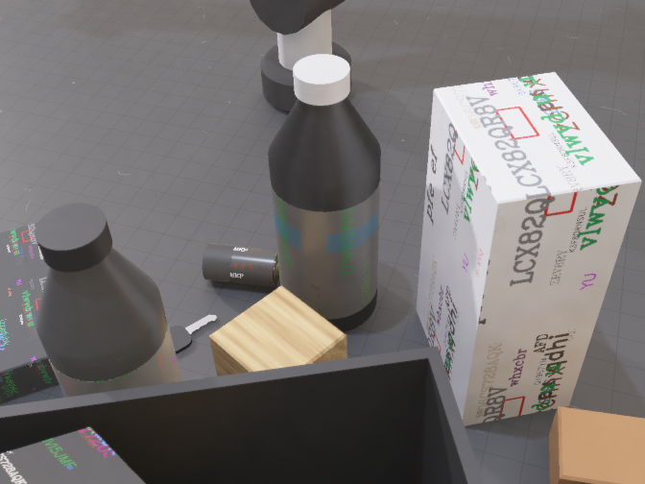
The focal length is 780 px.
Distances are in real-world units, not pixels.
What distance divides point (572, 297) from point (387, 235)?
202 mm

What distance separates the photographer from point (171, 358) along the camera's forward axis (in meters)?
0.388

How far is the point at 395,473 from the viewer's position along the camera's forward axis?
406 millimetres

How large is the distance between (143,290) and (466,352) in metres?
0.175

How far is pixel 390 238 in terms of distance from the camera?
22.53 inches

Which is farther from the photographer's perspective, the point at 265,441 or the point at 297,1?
the point at 297,1

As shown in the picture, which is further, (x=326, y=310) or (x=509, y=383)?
(x=326, y=310)

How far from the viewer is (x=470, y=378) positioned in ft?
1.385

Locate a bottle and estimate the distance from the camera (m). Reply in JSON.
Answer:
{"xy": [326, 196], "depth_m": 0.427}

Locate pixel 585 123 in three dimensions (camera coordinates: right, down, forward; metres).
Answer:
(0.126, -0.057, 0.375)

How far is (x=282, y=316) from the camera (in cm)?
44.7

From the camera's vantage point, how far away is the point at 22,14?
84.9 cm

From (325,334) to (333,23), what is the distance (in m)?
0.469

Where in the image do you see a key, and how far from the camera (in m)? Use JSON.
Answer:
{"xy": [185, 333], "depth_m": 0.508}

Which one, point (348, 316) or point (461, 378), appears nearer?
point (461, 378)

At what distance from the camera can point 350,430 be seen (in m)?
0.372

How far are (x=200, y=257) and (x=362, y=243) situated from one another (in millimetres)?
152

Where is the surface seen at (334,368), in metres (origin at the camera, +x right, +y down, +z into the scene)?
(0.005, 0.055, 0.339)

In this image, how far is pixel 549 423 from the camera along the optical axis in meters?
0.454
